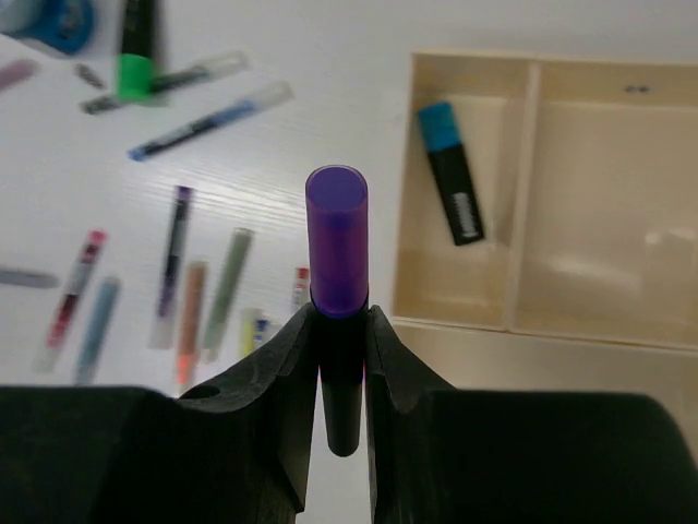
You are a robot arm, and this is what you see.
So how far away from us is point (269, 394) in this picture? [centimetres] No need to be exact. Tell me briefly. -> About 8 centimeters from the camera.
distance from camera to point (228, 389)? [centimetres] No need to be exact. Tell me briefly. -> Looks like 8 centimeters.
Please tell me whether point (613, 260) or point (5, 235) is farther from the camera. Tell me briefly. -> point (5, 235)
